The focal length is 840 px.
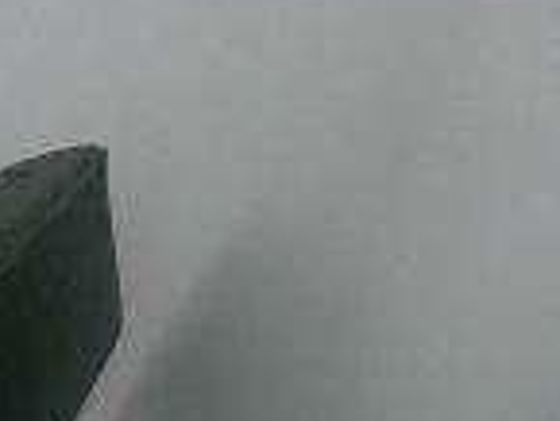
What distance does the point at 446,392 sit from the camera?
4.19 inches

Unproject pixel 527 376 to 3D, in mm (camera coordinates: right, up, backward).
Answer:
(32, -22, -106)

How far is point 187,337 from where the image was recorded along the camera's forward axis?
0.113 meters

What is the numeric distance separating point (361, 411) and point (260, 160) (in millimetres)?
40

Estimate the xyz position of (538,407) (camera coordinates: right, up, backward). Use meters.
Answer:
(0.033, -0.025, -0.104)

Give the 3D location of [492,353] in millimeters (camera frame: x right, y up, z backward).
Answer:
(28, -19, -108)

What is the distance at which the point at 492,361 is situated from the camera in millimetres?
108

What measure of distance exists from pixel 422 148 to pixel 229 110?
30mm

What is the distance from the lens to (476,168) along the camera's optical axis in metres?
0.122

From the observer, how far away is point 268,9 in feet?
0.456

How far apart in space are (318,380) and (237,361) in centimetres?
1.1

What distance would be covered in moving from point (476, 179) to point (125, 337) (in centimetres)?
5.4

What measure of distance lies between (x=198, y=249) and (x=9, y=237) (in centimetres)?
4.8

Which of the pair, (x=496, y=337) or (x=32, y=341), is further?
(x=496, y=337)

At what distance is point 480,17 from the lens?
136mm

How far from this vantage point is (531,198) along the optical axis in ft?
0.390

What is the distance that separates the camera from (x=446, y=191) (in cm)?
12.0

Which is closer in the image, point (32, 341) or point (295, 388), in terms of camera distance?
point (32, 341)

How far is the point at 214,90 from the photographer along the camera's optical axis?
0.132m

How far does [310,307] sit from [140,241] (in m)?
0.026
